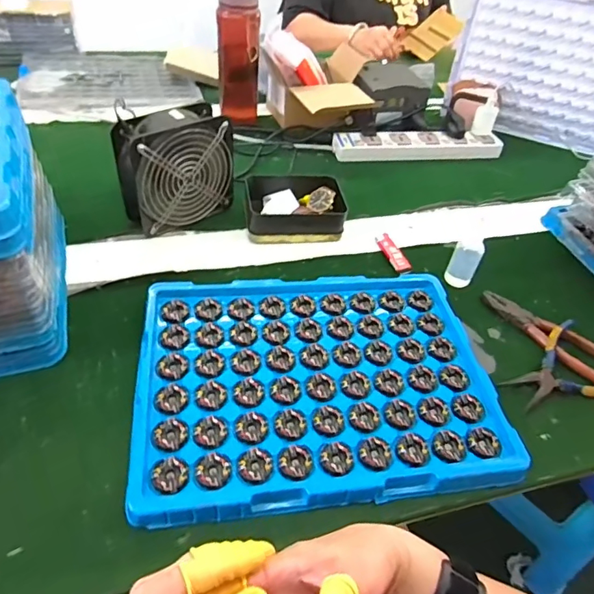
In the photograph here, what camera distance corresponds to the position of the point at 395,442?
464 millimetres

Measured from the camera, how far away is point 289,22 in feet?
4.354

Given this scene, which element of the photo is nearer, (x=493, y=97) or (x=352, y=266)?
(x=352, y=266)

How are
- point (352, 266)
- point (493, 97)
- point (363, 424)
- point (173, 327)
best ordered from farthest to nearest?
1. point (493, 97)
2. point (352, 266)
3. point (173, 327)
4. point (363, 424)

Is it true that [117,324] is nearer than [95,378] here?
No

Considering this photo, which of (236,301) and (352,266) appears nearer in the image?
(236,301)

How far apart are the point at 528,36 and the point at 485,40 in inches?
3.02

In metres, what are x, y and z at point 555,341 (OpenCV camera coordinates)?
(0.315, 0.054, 0.573)

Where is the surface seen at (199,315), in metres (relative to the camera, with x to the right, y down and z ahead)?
(-0.115, 0.022, 0.559)

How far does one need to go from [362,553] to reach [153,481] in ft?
0.636

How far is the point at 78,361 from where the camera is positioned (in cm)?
51.2

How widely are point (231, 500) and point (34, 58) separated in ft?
3.525

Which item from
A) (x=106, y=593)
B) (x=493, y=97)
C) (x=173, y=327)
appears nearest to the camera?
(x=106, y=593)

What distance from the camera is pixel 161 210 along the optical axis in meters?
0.646

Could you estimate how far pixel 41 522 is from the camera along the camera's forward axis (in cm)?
39.8

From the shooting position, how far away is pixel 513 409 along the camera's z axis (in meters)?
0.522

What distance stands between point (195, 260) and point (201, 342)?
0.163 m

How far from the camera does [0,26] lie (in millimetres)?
1010

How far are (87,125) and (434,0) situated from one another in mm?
1180

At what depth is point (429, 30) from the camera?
126.5 centimetres

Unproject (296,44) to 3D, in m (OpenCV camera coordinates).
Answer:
(-0.002, -0.460, 0.859)

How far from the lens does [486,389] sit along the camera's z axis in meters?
0.511

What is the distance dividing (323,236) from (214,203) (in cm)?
17.1
